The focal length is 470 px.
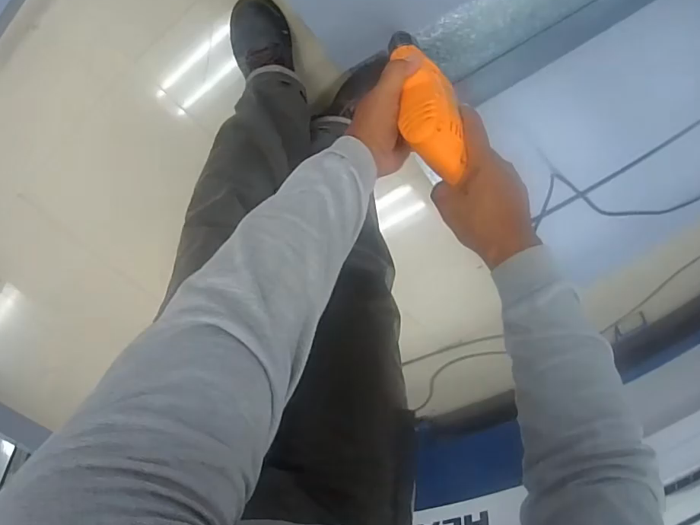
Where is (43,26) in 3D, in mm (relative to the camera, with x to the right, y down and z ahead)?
(-634, -462, 725)

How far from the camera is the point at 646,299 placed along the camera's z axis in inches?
55.55

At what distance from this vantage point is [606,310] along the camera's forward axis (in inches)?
55.64

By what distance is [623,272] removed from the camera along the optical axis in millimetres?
1315

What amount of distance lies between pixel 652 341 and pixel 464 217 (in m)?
1.631

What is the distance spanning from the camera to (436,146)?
445mm

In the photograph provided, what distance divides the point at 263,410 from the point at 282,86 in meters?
0.612

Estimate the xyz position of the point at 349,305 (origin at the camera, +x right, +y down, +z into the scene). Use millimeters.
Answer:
(0, 53, 575)

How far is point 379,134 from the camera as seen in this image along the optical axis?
1.579 feet

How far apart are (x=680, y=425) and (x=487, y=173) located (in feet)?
4.130

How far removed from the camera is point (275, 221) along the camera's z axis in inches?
14.98

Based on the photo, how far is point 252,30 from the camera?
746 millimetres

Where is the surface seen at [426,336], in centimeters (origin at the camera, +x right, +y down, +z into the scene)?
(27.2, 26.5, 164.5)

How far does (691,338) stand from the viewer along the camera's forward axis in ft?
5.050

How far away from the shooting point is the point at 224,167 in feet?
2.128
